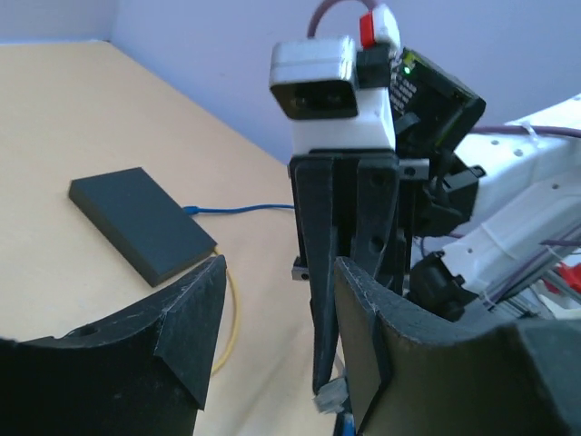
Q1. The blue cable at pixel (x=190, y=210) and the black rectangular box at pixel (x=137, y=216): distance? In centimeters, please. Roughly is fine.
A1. 9

